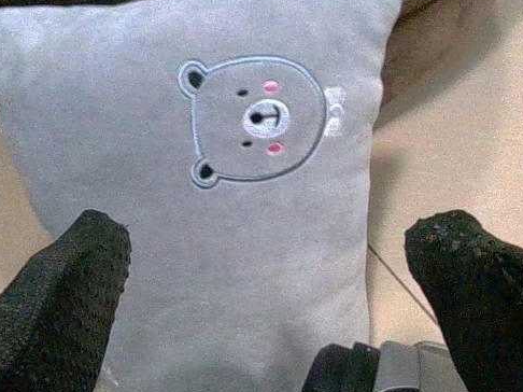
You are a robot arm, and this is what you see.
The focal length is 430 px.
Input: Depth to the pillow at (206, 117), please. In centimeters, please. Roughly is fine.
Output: About 23 centimeters.
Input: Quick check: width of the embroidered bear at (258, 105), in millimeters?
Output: About 77 millimeters.
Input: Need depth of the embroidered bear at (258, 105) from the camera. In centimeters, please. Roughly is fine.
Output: About 23 centimeters.
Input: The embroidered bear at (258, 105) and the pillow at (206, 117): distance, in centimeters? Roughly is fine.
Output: About 3 centimeters.
